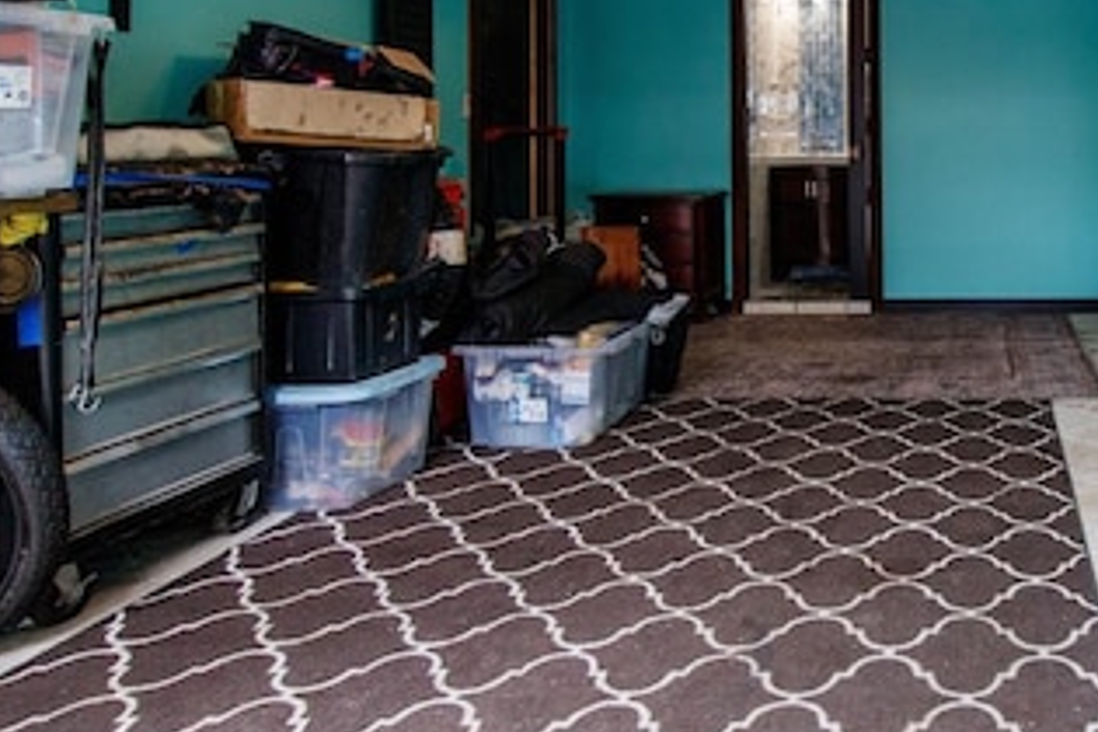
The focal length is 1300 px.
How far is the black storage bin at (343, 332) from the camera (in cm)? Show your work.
Endpoints: (265, 338), (421, 329)
True size ~ 39.5 cm
Size in the image = sqrt((421 - 265)**2 + (338 - 329)**2) = 156 px
Distance from the camera = focal length * true size / size in the image = 1300 * 39.5 / 156 = 329.2 cm
